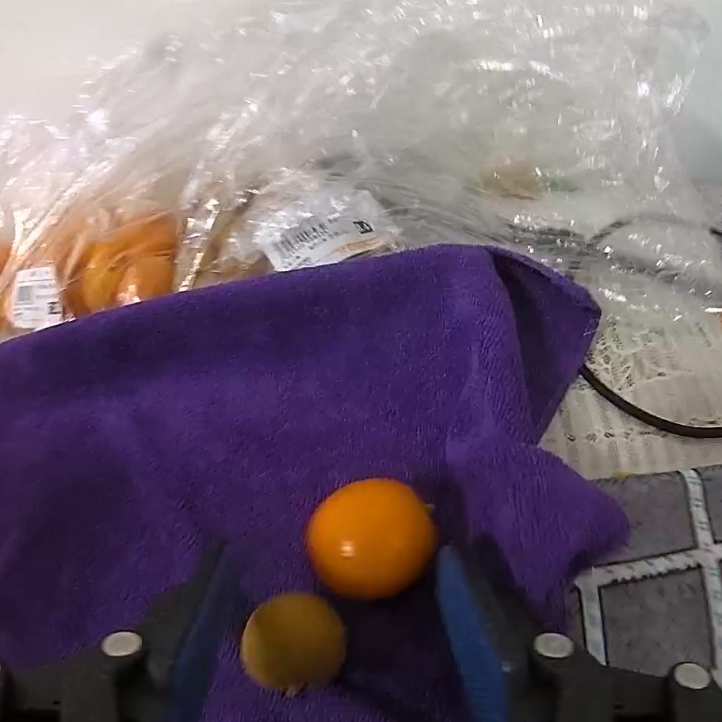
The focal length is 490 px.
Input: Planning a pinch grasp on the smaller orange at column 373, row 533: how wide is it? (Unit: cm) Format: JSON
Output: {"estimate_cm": 3.3}
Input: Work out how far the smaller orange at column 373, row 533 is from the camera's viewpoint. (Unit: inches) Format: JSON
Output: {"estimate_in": 4.7}
